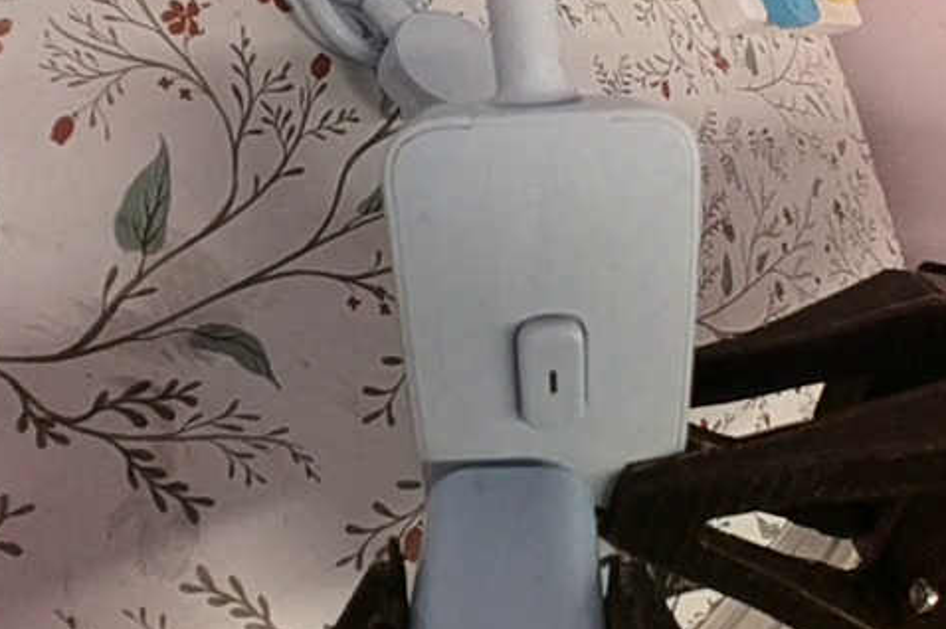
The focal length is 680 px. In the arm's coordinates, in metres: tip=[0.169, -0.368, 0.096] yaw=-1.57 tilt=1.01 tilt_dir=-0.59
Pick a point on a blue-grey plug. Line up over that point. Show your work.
Blue-grey plug: pixel (501, 586)
Going straight down, the gripper lands at: (278, 537)
Offset right in the picture ≈ -0.012 m (measured parallel to the ground, though from here the point appears right of the landing spot)
Offset up in the picture ≈ 0.004 m
Picture right, in the arm's axes = (cos(yaw), sin(yaw)) = (cos(-1.57), sin(-1.57)) = (0.001, -1.000)
Picture up, in the arm's axes = (-sin(yaw), cos(yaw)) = (1.000, 0.001)
Move = offset right × picture right + offset up × picture up = -0.012 × (0.001, -1.000) + 0.004 × (1.000, 0.001) = (0.004, 0.012) m
Goal = tip + move = (0.169, -0.368) + (0.004, 0.012) = (0.173, -0.356) m
Distance to move = √(0.004² + 0.012²) = 0.013 m
Already lined up (within 0.02 m)? 0.013 < 0.02, so yes
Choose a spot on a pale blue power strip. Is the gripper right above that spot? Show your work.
Pale blue power strip: pixel (539, 260)
Going straight down, the gripper lands at: (278, 537)
Offset right in the picture ≈ -0.009 m (measured parallel to the ground, though from here the point appears right of the landing spot)
Offset up in the picture ≈ 0.047 m
Picture right, in the arm's axes = (cos(yaw), sin(yaw)) = (cos(-1.57), sin(-1.57)) = (0.001, -1.000)
Picture up, in the arm's axes = (-sin(yaw), cos(yaw)) = (1.000, 0.001)
Move = offset right × picture right + offset up × picture up = -0.009 × (0.001, -1.000) + 0.047 × (1.000, 0.001) = (0.047, 0.009) m
Goal = tip + move = (0.169, -0.368) + (0.047, 0.009) = (0.216, -0.359) m
Distance to move = √(0.047² + 0.009²) = 0.048 m
Lined up (within 0.02 m)? 0.048 ≥ 0.02, so no
